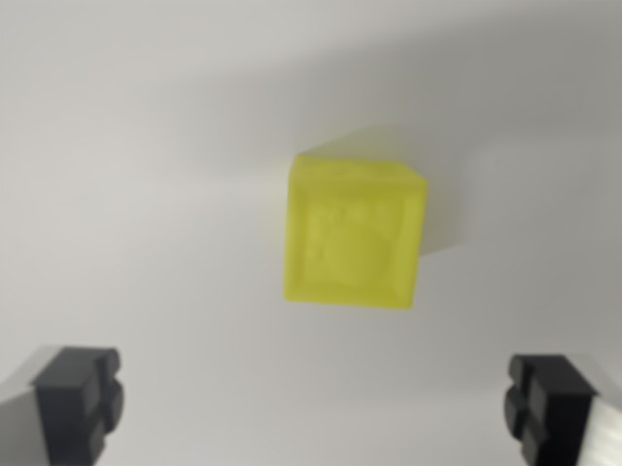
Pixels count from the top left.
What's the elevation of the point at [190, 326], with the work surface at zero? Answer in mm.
around 0 millimetres
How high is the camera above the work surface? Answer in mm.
around 240 millimetres
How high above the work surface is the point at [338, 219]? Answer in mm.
around 51 millimetres
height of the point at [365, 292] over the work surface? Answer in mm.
around 52 millimetres
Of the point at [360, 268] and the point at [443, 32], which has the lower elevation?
the point at [443, 32]
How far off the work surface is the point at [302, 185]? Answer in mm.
around 52 millimetres
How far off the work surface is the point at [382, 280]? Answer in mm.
around 51 millimetres
